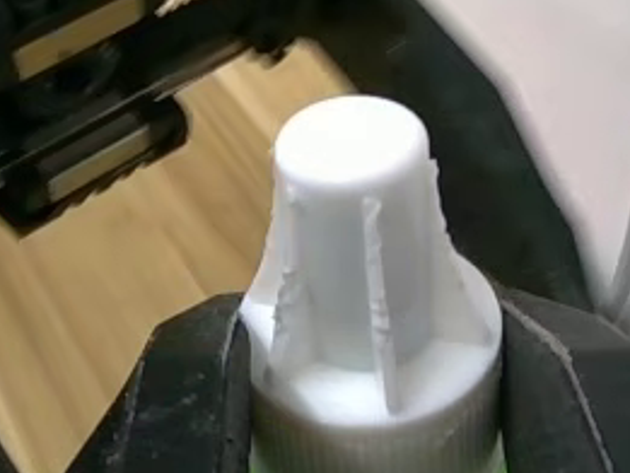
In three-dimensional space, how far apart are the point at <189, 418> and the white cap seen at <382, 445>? 20mm
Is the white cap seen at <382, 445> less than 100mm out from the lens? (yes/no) Yes
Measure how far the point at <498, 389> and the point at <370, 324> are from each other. 17mm
